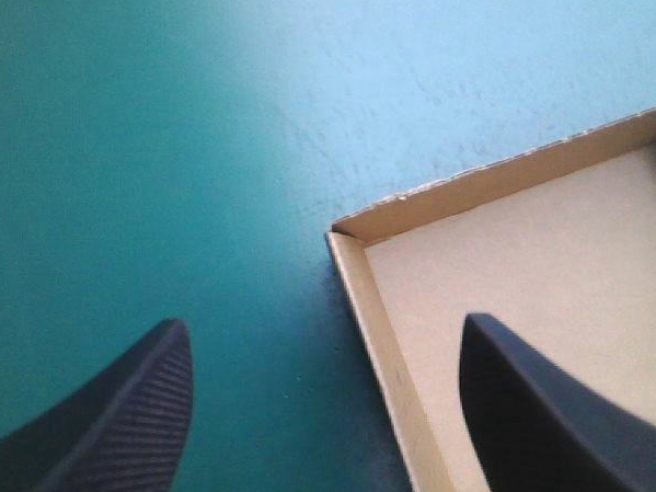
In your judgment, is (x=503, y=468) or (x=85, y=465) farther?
(x=503, y=468)

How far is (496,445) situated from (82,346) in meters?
0.30

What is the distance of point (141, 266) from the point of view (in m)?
0.34

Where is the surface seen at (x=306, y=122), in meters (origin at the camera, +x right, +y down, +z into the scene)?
(-0.014, -0.080, 0.344)

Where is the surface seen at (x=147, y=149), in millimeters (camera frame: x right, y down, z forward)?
(-117, -62, 346)

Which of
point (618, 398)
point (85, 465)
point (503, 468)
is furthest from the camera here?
point (618, 398)

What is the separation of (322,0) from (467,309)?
21.9 centimetres

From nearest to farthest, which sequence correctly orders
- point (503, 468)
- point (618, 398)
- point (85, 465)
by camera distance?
point (85, 465) < point (503, 468) < point (618, 398)

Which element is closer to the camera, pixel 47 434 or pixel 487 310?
pixel 47 434

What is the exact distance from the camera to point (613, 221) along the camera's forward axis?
0.34 metres

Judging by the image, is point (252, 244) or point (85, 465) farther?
point (252, 244)

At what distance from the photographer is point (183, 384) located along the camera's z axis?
0.371 feet

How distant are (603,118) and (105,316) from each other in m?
0.34

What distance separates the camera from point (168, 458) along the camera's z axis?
0.11 m

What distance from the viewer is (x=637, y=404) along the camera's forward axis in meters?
0.33

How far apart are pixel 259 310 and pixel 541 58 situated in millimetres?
240

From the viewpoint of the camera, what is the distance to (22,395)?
0.34 m

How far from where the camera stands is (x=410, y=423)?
0.27 m

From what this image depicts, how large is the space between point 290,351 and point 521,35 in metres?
0.25

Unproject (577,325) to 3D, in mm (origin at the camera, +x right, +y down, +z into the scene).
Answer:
(150, 48, 333)

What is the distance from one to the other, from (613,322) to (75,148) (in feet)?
1.15

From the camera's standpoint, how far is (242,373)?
33.7cm

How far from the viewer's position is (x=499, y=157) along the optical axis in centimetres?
34.0
